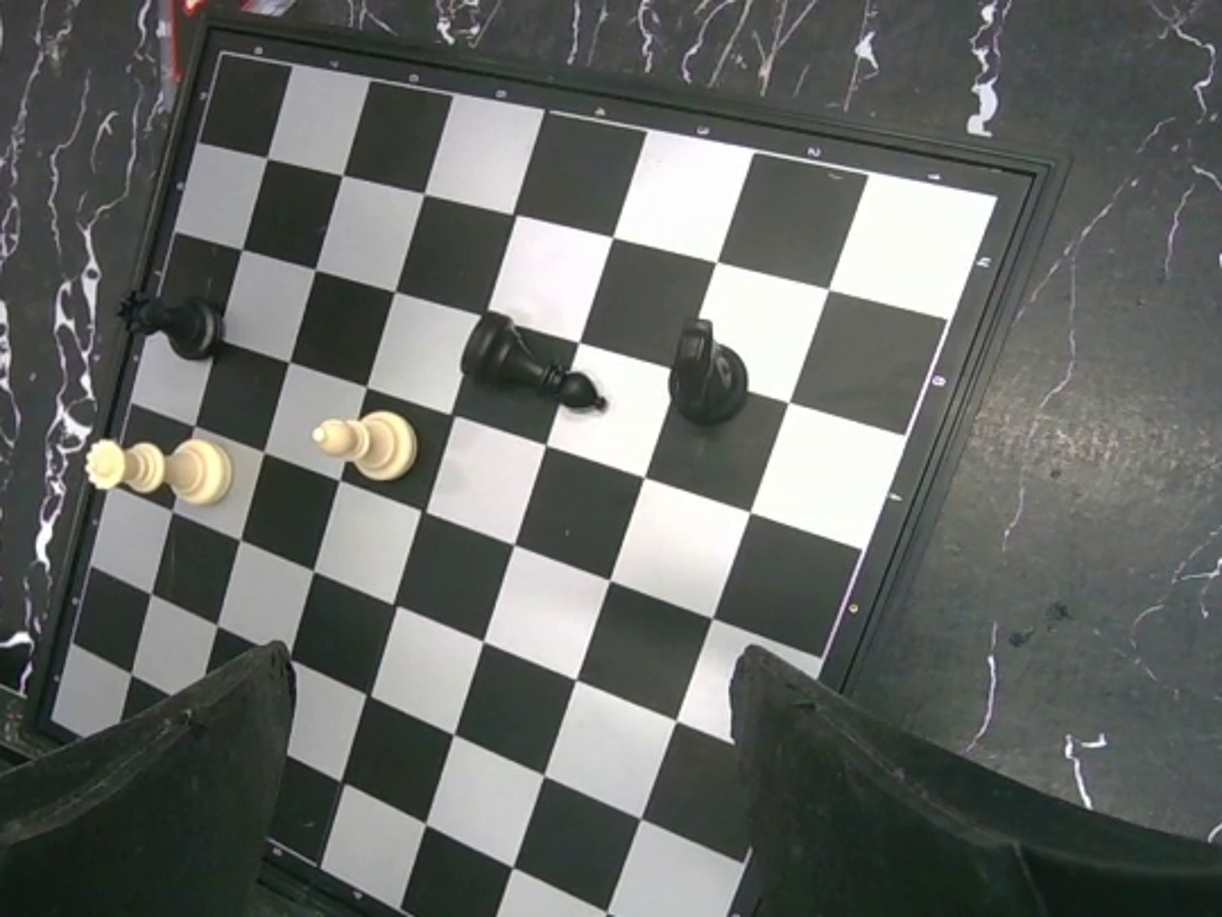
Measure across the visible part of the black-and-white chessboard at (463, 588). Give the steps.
Real span: about 30.0 cm
Edge pixels: (360, 904), (624, 97)
Apparent span = sqrt((624 - 360)^2 + (904 - 97)^2) = 849 px
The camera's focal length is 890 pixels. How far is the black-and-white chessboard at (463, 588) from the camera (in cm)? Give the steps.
Depth = focal length * real span / apparent span = 890 * 30.0 / 849 = 31.4 cm
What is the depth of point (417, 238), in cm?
31.6
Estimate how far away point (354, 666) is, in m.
0.329
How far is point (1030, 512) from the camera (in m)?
0.268
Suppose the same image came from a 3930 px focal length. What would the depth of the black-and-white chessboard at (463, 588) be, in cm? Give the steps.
Depth = focal length * real span / apparent span = 3930 * 30.0 / 849 = 138.9 cm
